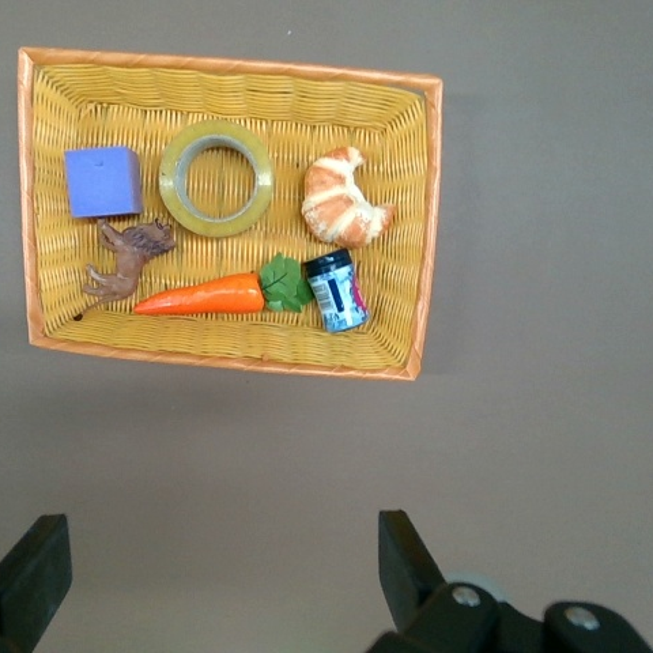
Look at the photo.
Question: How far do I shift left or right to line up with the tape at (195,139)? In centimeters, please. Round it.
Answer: Probably 5 cm left.

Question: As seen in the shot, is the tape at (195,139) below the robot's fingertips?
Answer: No.

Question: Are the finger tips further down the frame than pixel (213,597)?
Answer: No.

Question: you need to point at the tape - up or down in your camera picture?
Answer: Up, in the image.

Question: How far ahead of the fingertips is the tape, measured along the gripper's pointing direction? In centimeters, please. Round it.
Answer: The tape: 37 cm.

